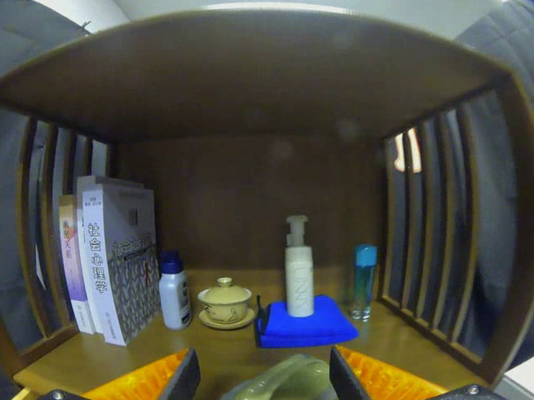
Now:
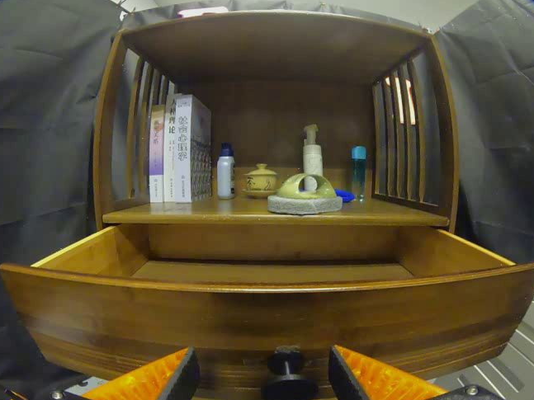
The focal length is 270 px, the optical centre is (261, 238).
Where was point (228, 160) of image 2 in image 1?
[174, 280]
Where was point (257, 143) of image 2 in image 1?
[221, 236]
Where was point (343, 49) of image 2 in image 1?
[353, 87]
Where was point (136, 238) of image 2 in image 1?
hidden
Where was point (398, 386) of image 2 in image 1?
on the gripper
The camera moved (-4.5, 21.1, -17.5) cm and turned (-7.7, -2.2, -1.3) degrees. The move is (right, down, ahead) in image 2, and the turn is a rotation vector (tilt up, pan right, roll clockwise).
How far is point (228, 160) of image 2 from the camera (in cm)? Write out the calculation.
Same point in image 1: (174, 280)
Lens distortion: too large to triangulate
Estimated depth ≈ 56.8 cm
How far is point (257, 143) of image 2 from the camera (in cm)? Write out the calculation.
Same point in image 1: (221, 236)
Lens distortion: too large to triangulate
Estimated depth ≈ 67.6 cm
